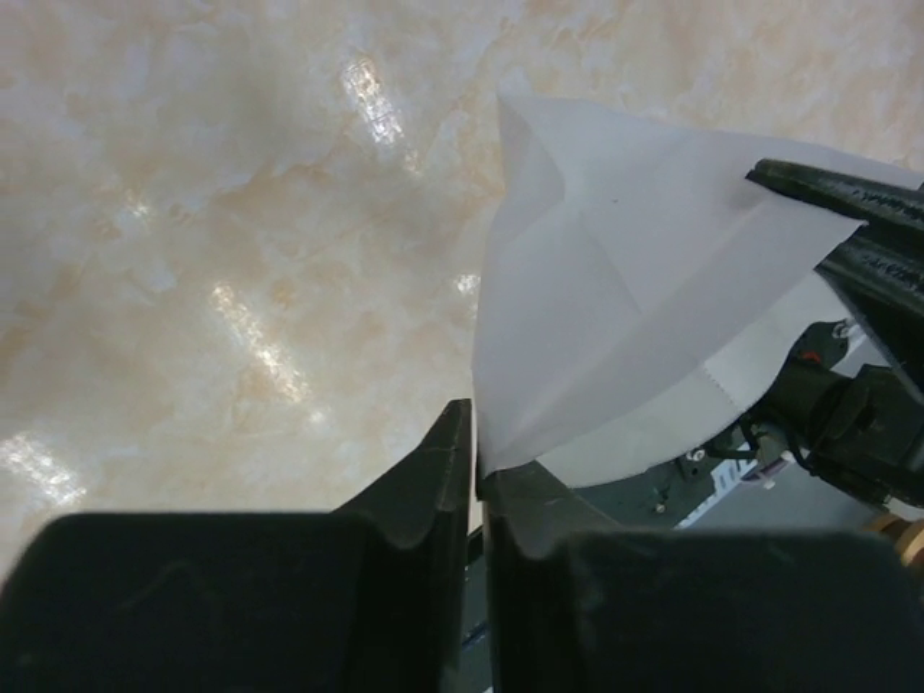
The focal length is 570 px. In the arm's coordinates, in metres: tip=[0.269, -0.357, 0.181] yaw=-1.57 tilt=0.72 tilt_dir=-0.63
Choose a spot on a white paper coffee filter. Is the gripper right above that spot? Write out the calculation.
White paper coffee filter: pixel (635, 289)
Where the gripper would land: (331, 299)
Gap right in the picture ≈ 0.015 m
Gap up in the picture ≈ 0.041 m
Picture right, in the arm's axes = (cos(yaw), sin(yaw)) = (cos(-1.57), sin(-1.57)) = (0.001, -1.000)
Picture up, in the arm's axes = (-sin(yaw), cos(yaw)) = (1.000, 0.001)
Move = gap right × picture right + gap up × picture up = 0.015 × (0.001, -1.000) + 0.041 × (1.000, 0.001) = (0.041, -0.015) m
Target = tip + move = (0.269, -0.357) + (0.041, -0.015) = (0.310, -0.372) m
Distance to move = √(0.041² + (-0.015)²) = 0.044 m
Lined up (within 0.02 m)? 0.044 ≥ 0.02, so no
